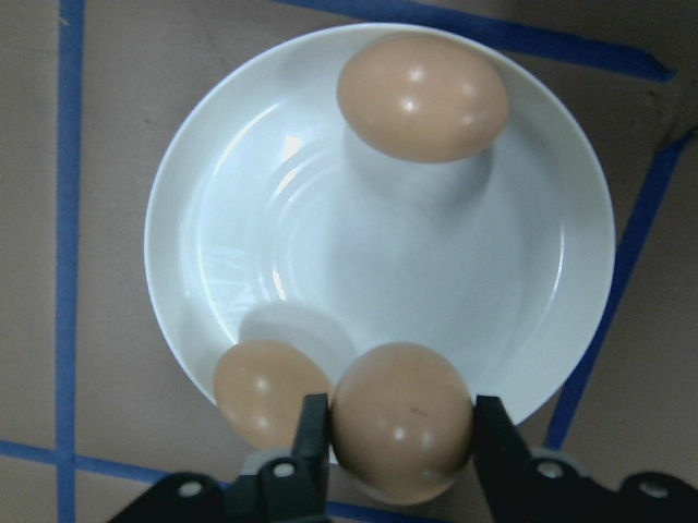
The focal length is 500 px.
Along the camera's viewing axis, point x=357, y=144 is 199 millimetres out.
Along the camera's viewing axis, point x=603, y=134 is 198 millimetres out.
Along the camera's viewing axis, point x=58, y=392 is 247 millimetres out.
